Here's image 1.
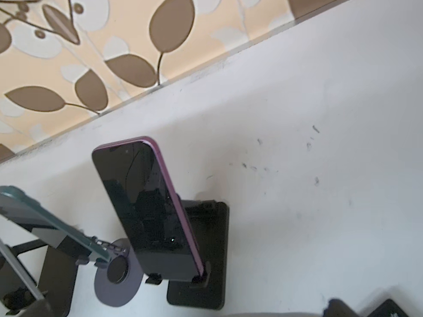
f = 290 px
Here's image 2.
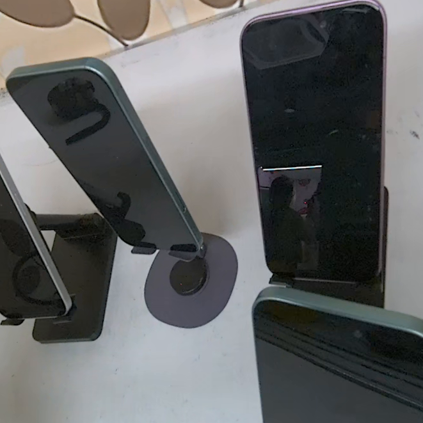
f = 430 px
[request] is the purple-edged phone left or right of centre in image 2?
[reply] right
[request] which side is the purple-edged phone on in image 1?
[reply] left
